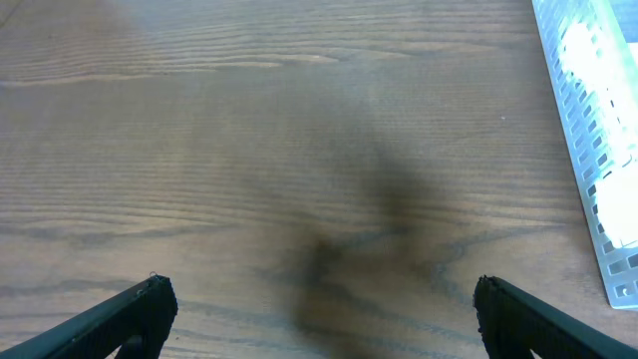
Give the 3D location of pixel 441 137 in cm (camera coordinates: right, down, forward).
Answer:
(10.5, -3.8, 28.4)

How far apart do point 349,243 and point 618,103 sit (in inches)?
7.84

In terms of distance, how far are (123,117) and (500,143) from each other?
0.38 m

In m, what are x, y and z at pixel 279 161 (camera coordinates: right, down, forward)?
(-0.038, -0.017, 0.298)

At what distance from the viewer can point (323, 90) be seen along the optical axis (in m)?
0.33

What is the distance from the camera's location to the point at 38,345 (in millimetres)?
57

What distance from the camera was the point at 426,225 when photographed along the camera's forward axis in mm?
251

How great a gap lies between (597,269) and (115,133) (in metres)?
0.44

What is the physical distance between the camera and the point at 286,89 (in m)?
0.34

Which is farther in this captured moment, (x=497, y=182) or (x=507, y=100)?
(x=507, y=100)

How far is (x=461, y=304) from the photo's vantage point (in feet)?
0.73

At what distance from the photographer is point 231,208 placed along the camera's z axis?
0.28m

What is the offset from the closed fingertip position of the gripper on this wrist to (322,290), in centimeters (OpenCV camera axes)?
(0.2, 4.9, 14.6)

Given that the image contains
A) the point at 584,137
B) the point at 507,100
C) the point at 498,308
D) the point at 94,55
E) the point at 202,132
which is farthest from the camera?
the point at 94,55

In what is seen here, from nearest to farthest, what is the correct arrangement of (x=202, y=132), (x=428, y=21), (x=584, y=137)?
(x=584, y=137) → (x=202, y=132) → (x=428, y=21)

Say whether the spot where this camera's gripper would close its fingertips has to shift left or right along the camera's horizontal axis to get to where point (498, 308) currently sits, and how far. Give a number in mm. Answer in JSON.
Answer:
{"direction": "right", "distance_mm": 47}

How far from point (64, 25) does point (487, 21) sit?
557 millimetres

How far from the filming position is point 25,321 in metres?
0.26

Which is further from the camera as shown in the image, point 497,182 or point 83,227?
point 83,227

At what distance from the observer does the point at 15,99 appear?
0.40 metres

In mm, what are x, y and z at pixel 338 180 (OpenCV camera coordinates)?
(15, 1, 280)

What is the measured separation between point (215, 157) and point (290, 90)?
10.2cm

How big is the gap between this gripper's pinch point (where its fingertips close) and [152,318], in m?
0.04

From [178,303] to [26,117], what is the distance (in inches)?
12.50

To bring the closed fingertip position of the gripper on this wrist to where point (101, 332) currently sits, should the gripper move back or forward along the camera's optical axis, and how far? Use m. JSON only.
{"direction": "back", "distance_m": 0.029}

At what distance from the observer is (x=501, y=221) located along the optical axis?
0.24m
